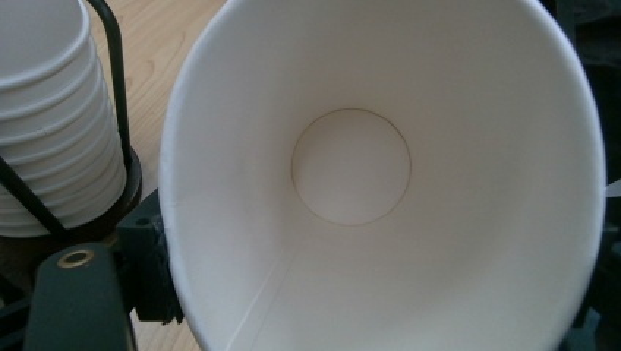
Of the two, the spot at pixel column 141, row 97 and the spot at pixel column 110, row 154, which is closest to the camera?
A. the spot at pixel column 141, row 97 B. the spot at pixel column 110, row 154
B
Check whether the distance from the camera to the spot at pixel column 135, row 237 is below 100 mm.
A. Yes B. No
A
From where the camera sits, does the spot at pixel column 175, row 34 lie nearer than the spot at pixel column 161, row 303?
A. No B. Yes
A
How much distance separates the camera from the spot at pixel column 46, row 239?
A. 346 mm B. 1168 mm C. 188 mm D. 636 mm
C
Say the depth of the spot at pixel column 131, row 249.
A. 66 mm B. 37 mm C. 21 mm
A
